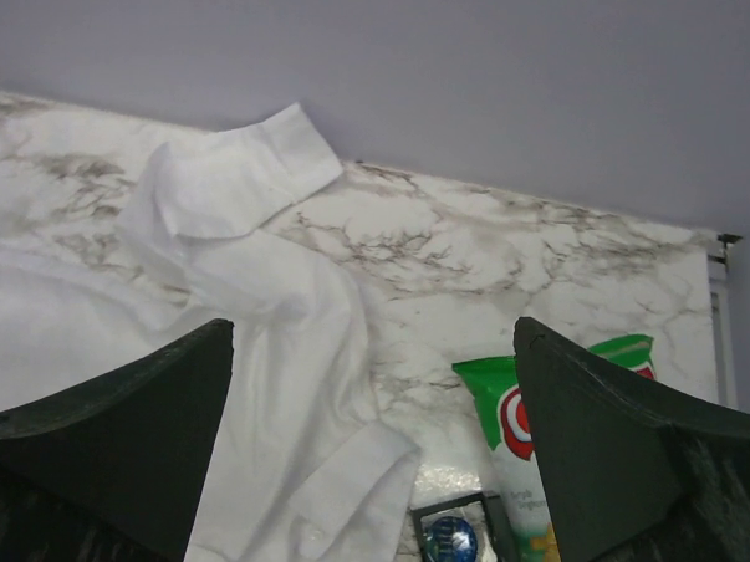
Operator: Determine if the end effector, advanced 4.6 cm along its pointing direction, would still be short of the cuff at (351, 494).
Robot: nope
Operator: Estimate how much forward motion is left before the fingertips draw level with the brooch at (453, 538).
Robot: approx. 0.7 cm
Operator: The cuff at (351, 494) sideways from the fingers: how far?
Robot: 2.7 cm left
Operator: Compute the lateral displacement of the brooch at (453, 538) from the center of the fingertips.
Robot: 5.9 cm right
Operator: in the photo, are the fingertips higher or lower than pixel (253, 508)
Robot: higher
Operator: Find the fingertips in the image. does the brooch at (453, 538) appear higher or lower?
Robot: lower
